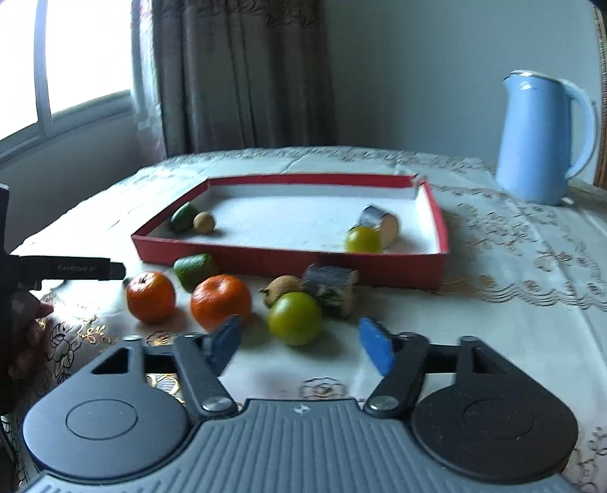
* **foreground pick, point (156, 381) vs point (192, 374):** Point (192, 374)
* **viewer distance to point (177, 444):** 0.042 m
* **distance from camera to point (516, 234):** 0.273 m
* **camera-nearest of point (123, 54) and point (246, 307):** Point (246, 307)
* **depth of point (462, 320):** 0.183 m
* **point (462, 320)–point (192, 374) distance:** 0.189 m
